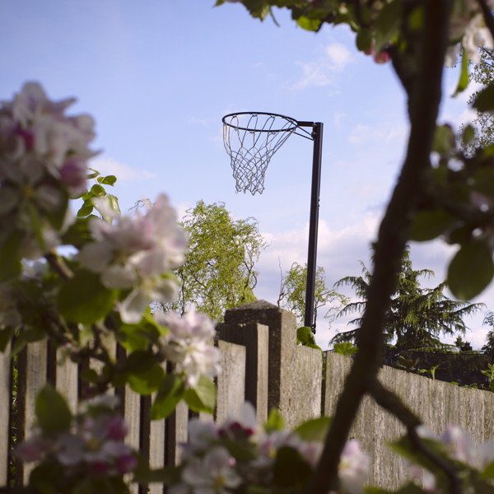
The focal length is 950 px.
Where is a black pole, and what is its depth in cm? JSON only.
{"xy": [314, 224], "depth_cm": 495.4}
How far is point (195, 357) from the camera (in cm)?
177.9
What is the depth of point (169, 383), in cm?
178.1
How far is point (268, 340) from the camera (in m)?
2.672
